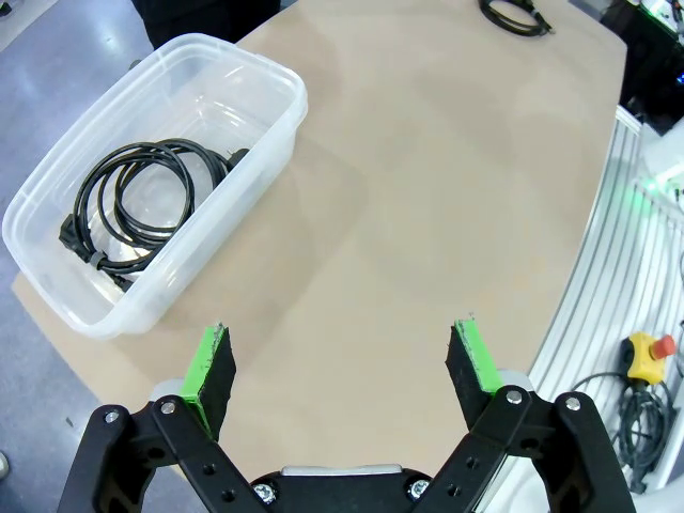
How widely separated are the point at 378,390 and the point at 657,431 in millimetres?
588

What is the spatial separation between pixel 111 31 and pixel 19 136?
33.46 inches

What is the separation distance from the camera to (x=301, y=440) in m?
0.37

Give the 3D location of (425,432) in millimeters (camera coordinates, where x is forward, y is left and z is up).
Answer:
(377, -89, -179)

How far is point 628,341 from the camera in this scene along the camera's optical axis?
21.83 inches

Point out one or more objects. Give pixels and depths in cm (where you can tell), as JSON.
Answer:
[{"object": "bin", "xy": [267, 119]}, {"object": "coil", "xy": [138, 204], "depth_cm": 42.6}, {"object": "red stop button", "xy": [647, 353], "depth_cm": 50.7}]

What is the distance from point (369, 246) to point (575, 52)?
24.94 inches

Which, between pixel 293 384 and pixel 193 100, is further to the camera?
pixel 193 100

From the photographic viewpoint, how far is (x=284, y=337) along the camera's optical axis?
0.40 m

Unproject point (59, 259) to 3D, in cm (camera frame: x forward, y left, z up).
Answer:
(37.4, 33.4, 0.4)

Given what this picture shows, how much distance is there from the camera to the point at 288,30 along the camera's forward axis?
554 mm

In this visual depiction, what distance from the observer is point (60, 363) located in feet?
3.90

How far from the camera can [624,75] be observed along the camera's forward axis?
145.7cm

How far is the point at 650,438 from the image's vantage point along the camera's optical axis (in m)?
0.50

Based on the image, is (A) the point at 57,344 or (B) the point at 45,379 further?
(B) the point at 45,379

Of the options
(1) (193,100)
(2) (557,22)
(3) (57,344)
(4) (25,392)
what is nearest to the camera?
(3) (57,344)

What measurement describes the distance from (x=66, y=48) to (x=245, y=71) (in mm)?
2392

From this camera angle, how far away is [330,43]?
54.8 centimetres
